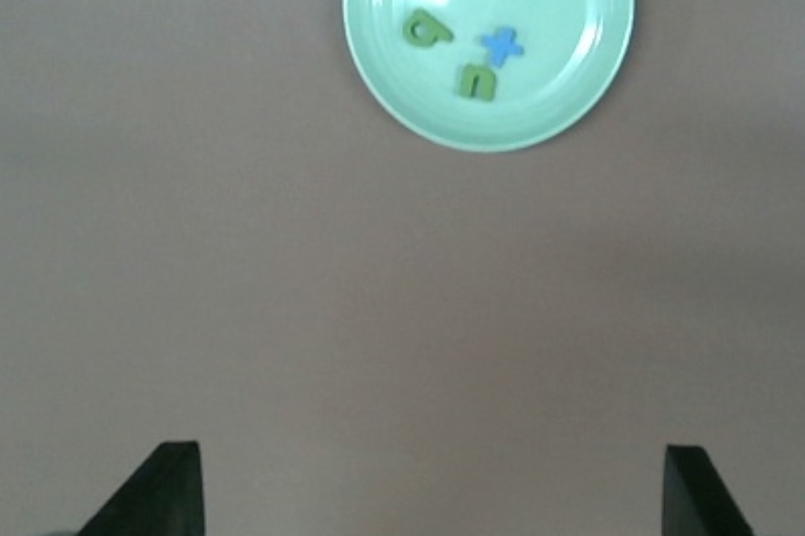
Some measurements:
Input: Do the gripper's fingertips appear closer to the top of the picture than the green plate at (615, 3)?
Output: Nope
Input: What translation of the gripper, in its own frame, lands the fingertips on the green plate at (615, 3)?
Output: Right by 0.102 meters, up by 0.159 meters and forward by 0.391 meters
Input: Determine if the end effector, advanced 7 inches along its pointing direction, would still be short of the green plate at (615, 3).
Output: Yep
